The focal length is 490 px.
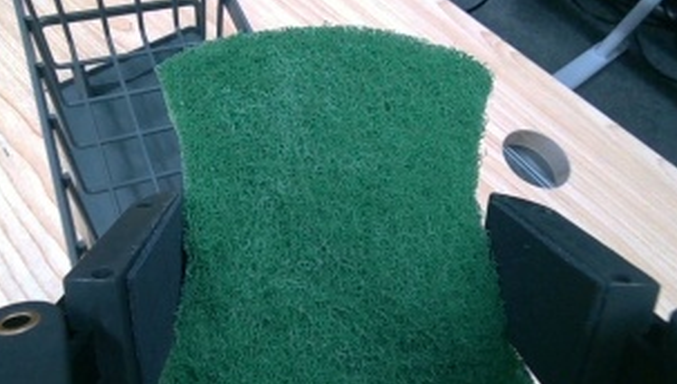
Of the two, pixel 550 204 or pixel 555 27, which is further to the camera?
pixel 555 27

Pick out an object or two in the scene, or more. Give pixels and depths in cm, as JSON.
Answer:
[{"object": "basket", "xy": [97, 77], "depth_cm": 27.4}]

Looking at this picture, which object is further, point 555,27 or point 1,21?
point 555,27

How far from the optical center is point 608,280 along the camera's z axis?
0.230ft

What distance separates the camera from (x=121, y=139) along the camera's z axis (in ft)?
0.78

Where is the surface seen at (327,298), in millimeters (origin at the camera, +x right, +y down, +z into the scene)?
(-2, 18, 83)

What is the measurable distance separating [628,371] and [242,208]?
0.06m

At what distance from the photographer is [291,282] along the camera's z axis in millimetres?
84

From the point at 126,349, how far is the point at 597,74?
168.7 centimetres

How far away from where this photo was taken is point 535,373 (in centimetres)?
8.1

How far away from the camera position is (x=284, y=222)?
0.09 m

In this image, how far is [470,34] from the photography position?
0.41 meters

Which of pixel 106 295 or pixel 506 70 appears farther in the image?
pixel 506 70

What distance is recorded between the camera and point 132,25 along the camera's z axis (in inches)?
13.19

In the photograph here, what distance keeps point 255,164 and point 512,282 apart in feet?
0.17

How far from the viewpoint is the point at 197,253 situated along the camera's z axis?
8.8cm

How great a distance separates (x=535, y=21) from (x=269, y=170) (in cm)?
166.6

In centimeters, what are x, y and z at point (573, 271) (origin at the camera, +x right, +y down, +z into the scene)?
(3.5, 1.2, 7.5)
